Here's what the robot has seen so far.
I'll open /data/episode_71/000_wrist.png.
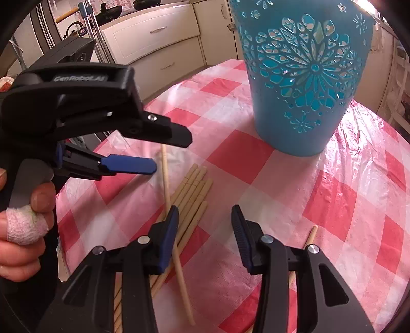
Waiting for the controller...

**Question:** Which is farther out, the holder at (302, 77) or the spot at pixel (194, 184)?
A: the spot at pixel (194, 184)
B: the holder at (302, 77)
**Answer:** A

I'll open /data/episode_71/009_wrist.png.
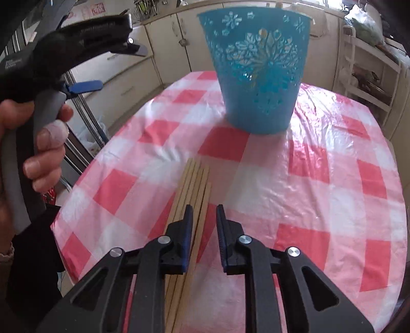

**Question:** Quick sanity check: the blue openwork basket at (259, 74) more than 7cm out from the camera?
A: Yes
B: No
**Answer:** A

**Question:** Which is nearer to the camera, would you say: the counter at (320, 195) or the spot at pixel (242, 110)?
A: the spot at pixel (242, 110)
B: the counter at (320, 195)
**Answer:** B

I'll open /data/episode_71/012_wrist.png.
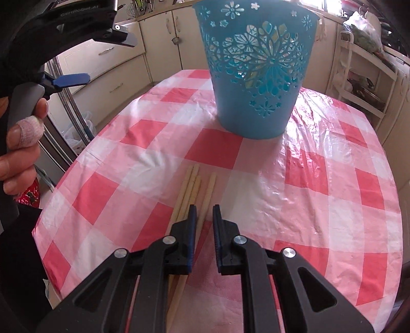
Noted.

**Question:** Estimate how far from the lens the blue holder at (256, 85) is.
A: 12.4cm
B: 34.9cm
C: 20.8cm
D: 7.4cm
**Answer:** A

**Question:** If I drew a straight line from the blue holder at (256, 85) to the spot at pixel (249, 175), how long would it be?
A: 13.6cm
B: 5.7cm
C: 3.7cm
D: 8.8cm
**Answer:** D

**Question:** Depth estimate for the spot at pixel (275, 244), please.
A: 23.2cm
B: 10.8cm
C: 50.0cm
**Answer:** B

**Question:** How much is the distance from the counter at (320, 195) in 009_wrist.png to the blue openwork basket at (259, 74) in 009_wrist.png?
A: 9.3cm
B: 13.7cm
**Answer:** B

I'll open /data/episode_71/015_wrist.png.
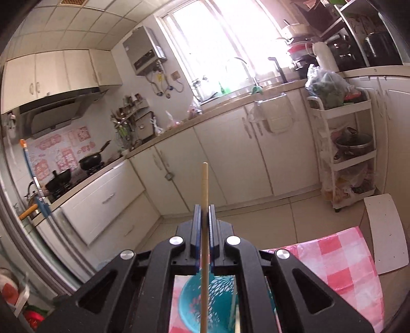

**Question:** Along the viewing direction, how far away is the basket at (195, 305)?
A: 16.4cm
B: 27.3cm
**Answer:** A

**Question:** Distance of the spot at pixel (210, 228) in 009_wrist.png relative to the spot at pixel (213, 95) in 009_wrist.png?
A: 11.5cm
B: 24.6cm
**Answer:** B

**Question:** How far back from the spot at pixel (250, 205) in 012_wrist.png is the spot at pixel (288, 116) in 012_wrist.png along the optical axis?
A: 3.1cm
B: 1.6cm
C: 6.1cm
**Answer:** A

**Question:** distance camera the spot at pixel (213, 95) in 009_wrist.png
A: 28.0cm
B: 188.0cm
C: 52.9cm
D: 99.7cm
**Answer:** A

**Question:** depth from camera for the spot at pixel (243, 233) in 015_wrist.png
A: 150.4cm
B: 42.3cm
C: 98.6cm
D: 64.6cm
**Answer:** C

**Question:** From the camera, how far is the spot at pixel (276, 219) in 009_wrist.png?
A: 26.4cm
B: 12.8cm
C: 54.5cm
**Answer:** B

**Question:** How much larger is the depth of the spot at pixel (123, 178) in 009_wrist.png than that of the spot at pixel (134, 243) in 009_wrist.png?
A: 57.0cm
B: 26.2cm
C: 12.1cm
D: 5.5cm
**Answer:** D

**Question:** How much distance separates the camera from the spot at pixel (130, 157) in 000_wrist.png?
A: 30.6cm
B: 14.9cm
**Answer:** B

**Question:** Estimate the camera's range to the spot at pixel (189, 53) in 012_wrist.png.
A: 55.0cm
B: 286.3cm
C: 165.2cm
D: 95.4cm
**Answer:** D

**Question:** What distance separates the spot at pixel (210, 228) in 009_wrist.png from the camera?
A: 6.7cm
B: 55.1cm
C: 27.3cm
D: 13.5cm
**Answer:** D

